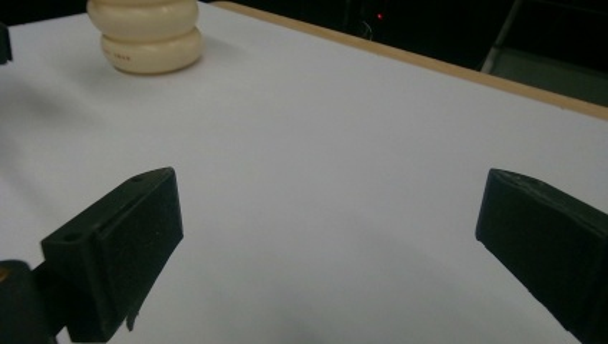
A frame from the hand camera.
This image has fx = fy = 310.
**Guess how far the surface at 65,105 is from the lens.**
267mm

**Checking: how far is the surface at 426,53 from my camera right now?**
1481mm

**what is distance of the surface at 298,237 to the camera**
176mm

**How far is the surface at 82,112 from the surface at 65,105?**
23mm

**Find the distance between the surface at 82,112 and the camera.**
259mm

